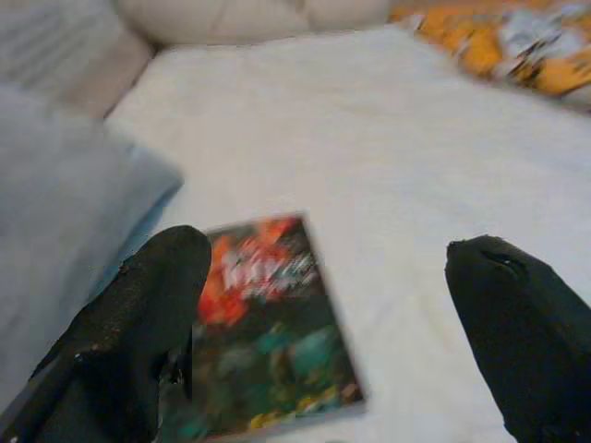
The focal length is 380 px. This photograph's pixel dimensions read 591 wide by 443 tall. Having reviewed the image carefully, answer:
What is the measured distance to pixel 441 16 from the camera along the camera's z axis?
1.056m

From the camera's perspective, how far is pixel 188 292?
85mm

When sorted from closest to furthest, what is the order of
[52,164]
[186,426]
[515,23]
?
1. [186,426]
2. [52,164]
3. [515,23]

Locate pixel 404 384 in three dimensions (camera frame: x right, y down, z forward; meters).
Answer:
(0.080, 0.117, 0.272)

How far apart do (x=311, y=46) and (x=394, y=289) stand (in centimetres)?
77.0

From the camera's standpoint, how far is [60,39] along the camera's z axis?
0.654 m

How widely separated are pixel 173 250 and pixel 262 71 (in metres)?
0.820

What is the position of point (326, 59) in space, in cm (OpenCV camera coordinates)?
(7.3, -37.1, 85.6)

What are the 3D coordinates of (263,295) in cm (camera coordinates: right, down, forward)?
(-2.7, 6.4, 33.1)

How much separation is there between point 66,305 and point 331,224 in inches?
10.05

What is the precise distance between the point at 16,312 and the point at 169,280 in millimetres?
203

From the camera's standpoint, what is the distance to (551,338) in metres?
0.064

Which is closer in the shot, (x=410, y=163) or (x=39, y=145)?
(x=39, y=145)

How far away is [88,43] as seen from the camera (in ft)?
2.449

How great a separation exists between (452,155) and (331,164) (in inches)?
6.49

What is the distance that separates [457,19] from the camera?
1.021 meters

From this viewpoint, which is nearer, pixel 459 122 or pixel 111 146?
pixel 111 146

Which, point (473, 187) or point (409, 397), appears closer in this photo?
point (409, 397)

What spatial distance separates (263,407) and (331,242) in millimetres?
178

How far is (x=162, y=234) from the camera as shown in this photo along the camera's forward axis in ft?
0.300

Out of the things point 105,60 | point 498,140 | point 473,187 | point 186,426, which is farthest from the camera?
point 105,60

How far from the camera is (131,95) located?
0.775 m

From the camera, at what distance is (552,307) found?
6.7cm
